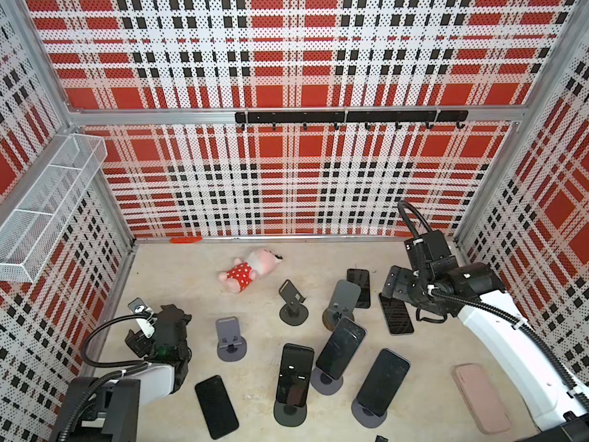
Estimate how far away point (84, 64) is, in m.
0.830
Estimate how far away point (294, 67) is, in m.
0.834
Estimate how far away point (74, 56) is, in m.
0.819
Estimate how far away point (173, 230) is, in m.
1.263
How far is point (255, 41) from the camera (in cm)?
79.5
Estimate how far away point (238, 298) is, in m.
1.073
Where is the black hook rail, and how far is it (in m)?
(304, 117), 0.901 m
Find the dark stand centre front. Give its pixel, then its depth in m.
(286, 414), 0.854 m
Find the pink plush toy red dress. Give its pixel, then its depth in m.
(261, 262), 1.081 m
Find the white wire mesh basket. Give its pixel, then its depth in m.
(18, 255), 0.687 m
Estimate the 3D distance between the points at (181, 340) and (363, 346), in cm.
41.6
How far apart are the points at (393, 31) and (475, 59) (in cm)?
21.3
